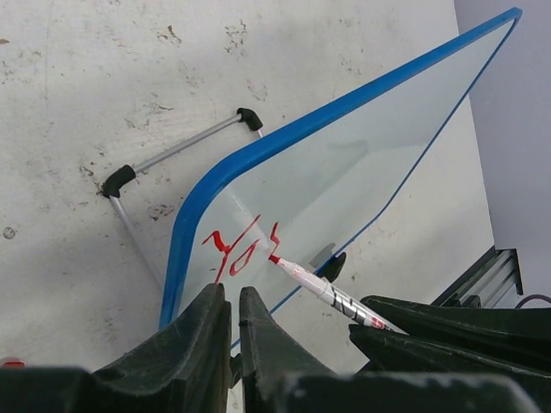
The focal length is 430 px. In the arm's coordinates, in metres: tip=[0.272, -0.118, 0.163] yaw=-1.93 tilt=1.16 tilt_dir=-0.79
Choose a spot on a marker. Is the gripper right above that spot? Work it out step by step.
Marker: pixel (332, 296)
Where the gripper would land: (66, 290)
Offset right in the image ≈ 0.095 m
Offset up in the image ≈ -0.003 m
Image right, in the arm's axes = (cos(yaw), sin(yaw)) = (cos(-1.93), sin(-1.93)) = (-0.352, -0.936)
Image up, in the arm's axes = (-sin(yaw), cos(yaw)) = (0.936, -0.352)
Move = offset right * image right + offset up * image up = 0.095 * (-0.352, -0.936) + (-0.003) * (0.936, -0.352) = (-0.036, -0.088) m
New position = tip + move = (0.272, -0.118) + (-0.036, -0.088) = (0.236, -0.206) m
Length of the move = sqrt((-0.036)^2 + (-0.088)^2) = 0.095 m
Lined up (within 0.02 m)? 0.095 >= 0.02, so no
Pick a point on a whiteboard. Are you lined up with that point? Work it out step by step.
Whiteboard: pixel (294, 194)
Where the gripper would land: (66, 290)
Offset right in the image ≈ 0.040 m
Offset up in the image ≈ 0.042 m
Image right, in the arm's axes = (cos(yaw), sin(yaw)) = (cos(-1.93), sin(-1.93)) = (-0.352, -0.936)
Image up, in the arm's axes = (-sin(yaw), cos(yaw)) = (0.936, -0.352)
Move = offset right * image right + offset up * image up = 0.040 * (-0.352, -0.936) + 0.042 * (0.936, -0.352) = (0.025, -0.052) m
New position = tip + move = (0.272, -0.118) + (0.025, -0.052) = (0.297, -0.170) m
Length of the move = sqrt(0.025^2 + (-0.052)^2) = 0.058 m
Lined up (within 0.02 m)? 0.058 >= 0.02, so no
